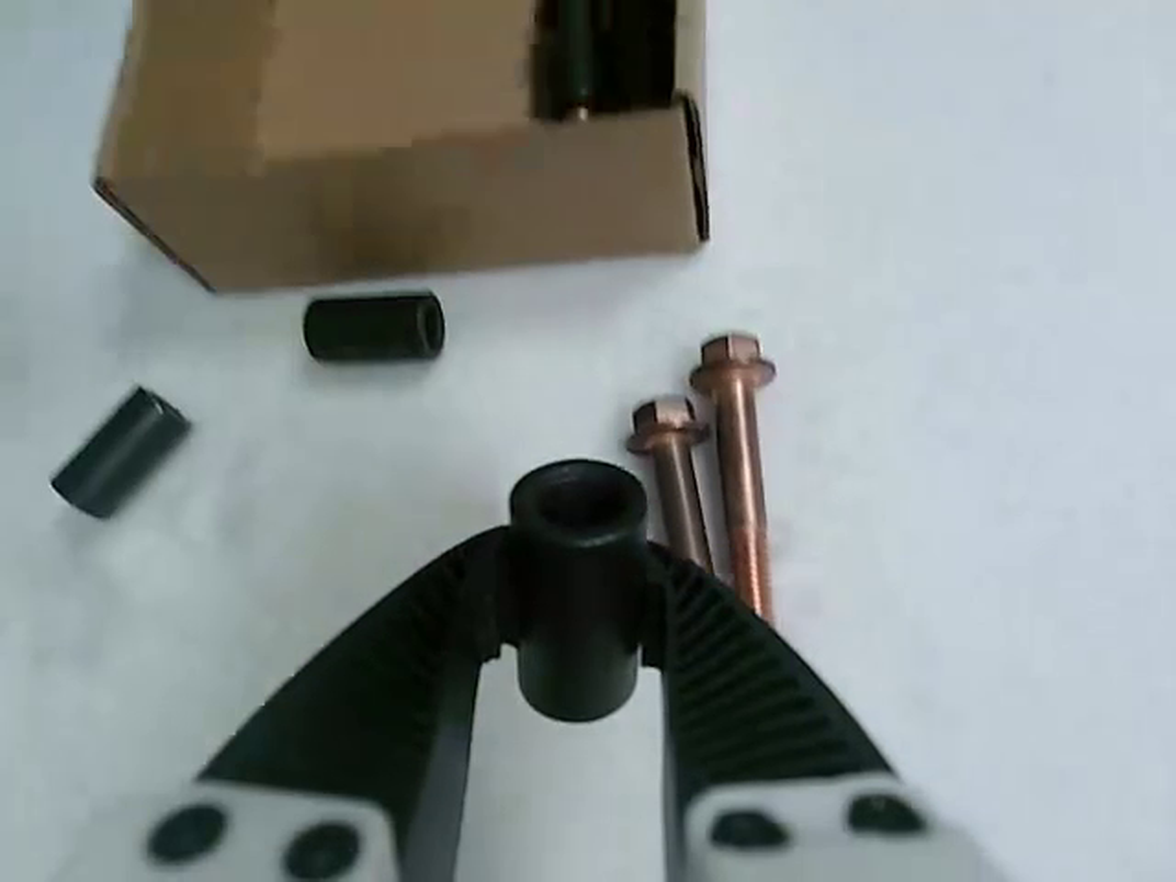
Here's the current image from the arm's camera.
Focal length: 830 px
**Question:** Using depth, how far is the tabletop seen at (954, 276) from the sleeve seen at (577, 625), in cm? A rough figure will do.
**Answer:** 15 cm

